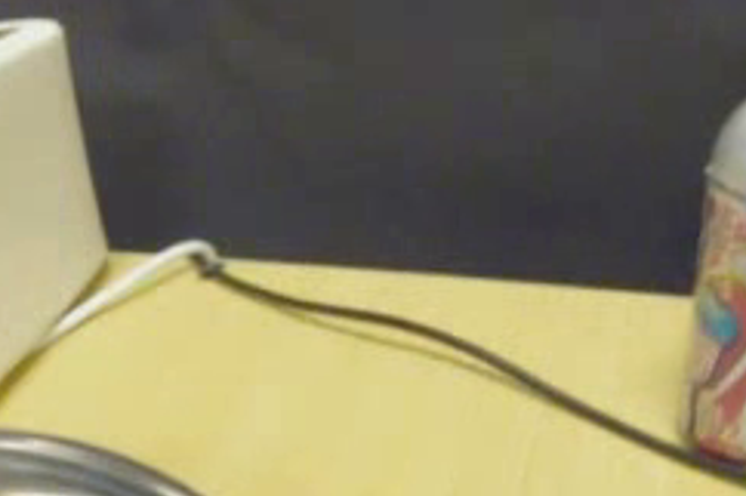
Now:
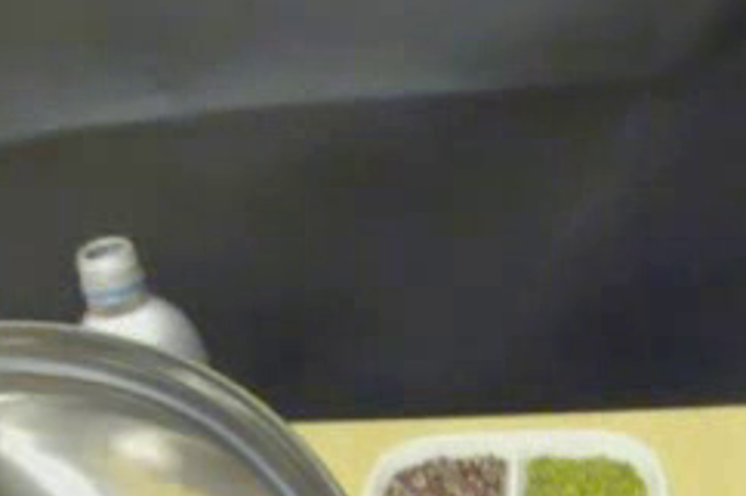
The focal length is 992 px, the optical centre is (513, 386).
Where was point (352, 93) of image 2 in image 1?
out of view
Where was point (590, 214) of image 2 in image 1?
out of view
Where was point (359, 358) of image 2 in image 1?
out of view
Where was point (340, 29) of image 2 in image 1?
out of view
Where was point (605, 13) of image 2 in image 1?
out of view
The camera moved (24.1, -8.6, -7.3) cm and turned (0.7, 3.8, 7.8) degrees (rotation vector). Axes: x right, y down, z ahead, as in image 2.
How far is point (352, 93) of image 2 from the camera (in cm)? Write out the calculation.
Match in image 1: out of view, so can't triangulate
Depth by eye ≈ 60.6 cm
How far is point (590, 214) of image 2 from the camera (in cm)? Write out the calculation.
Match in image 1: out of view, so can't triangulate
Depth by eye ≈ 64.6 cm
